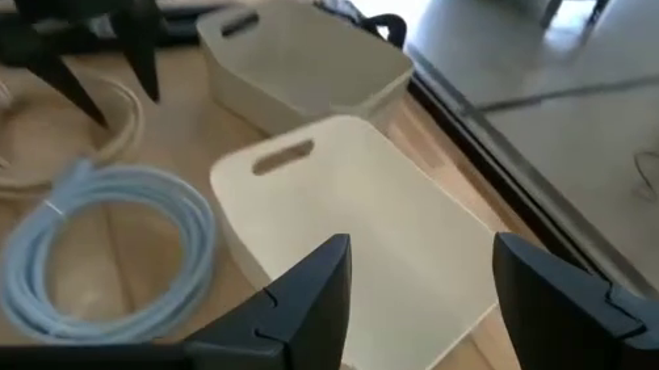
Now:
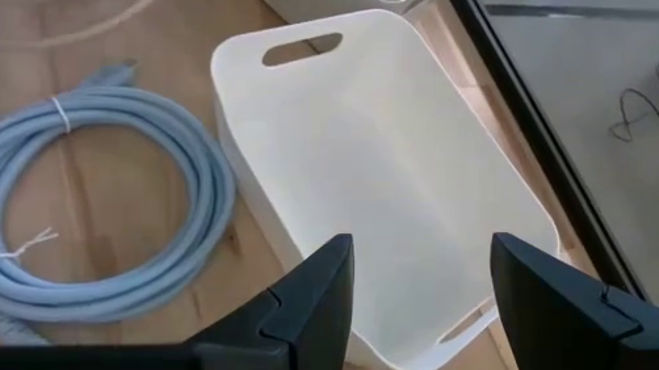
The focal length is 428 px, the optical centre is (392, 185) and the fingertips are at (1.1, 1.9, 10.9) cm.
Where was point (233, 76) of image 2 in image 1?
[230, 186]
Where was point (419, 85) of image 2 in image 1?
[385, 168]
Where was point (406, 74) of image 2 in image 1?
[373, 161]
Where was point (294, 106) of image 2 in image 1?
[285, 204]
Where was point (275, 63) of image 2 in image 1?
[263, 172]
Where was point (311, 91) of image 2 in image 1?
[298, 189]
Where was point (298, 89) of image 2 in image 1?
[286, 190]
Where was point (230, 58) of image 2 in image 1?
[225, 172]
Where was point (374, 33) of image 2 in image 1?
[340, 134]
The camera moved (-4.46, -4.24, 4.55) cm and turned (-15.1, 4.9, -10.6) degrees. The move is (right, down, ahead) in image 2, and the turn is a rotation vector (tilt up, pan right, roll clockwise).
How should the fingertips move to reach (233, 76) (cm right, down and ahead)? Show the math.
Match in image 1: (230, 186)
Lens distortion: small
Corrected for the turn = (230, 186) rotated by (15.1, -4.9, 10.6) degrees = (192, 32)
Disparity in y = 32 - 76 = -44 px
Pixels from centre = 32 - 185 = -153 px
Depth = (focal length * move down - pixels from centre * move ahead) / disparity = (428 * (-4.24) - (-153) * 4.55) / (-44) = (-1814.72 - (-696.15)) / (-44) = -1118.57 / (-44) = 25.4 cm
Right of the camera = (x - centre x) * depth / focal length = (233 - 392) * 25.4 / 428 = -9.4 cm
Down from the camera = (y - centre y) * depth / focal length = (76 - 185) * 25.4 / 428 = -6.5 cm
From the fingertips = (right, down, depth) - fingertips = (-9.4, -6.5, 25.4) - (1.1, 1.9, 10.9) = (-10.5, -8.4, 14.5) cm
Between the fingers? no
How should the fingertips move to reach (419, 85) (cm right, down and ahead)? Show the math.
Match in image 1: (385, 168)
Lens distortion: small
Corrected for the turn = (385, 168) rotated by (15.1, -4.9, 10.6) degrees = (361, 47)
Disparity in x = 361 - 419 = -58 px
Pixels from centre = 361 - 392 = -31 px
Depth = (focal length * move right - pixels from centre * move ahead) / disparity = (428 * (-4.46) - (-31) * 4.55) / (-58) = (-1908.88 - (-141.05)) / (-58) = -1767.83 / (-58) = 30.5 cm
Right of the camera = (x - centre x) * depth / focal length = (419 - 392) * 30.5 / 428 = 1.9 cm
Down from the camera = (y - centre y) * depth / focal length = (85 - 185) * 30.5 / 428 = -7.1 cm
From the fingertips = (right, down, depth) - fingertips = (1.9, -7.1, 30.5) - (1.1, 1.9, 10.9) = (0.8, -9.0, 19.6) cm
Between the fingers? no
